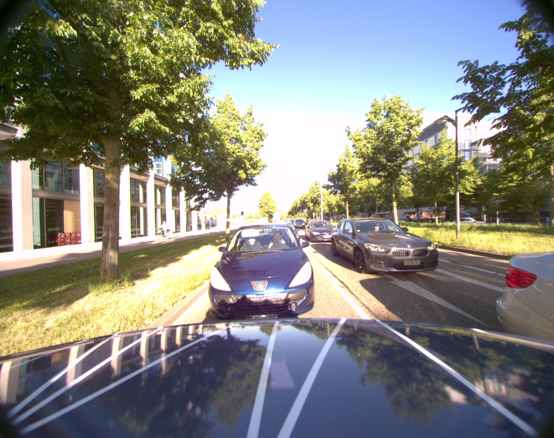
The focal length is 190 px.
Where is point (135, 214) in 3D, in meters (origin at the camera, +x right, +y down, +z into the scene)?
(-16.43, -0.77, 22.36)

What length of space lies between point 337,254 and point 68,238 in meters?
19.7

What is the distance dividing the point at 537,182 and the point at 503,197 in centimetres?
296

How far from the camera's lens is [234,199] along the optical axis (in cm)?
1471

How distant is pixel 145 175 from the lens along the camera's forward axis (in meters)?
7.10

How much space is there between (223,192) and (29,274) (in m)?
9.99

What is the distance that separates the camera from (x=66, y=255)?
404 inches

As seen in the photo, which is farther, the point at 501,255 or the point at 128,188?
the point at 128,188

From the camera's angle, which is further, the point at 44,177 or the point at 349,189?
the point at 349,189

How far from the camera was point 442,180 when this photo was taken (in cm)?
2310

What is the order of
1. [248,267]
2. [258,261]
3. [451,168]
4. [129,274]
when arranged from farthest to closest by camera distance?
1. [451,168]
2. [129,274]
3. [258,261]
4. [248,267]

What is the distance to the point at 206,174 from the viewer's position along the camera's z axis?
11664mm

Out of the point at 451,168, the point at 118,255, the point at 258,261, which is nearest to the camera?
the point at 258,261

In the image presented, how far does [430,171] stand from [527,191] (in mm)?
10536

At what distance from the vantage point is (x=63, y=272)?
6981 mm

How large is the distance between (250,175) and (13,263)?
11.8 metres

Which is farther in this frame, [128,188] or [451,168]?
[451,168]

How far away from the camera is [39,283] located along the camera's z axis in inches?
221

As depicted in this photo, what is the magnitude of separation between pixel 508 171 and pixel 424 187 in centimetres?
844

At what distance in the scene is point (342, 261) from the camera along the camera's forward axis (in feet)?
24.5

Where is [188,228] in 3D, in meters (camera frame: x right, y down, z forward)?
(-16.26, 1.37, 35.44)

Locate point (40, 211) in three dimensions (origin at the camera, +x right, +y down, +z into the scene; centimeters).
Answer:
(-1799, -71, 1476)

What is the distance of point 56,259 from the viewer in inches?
365
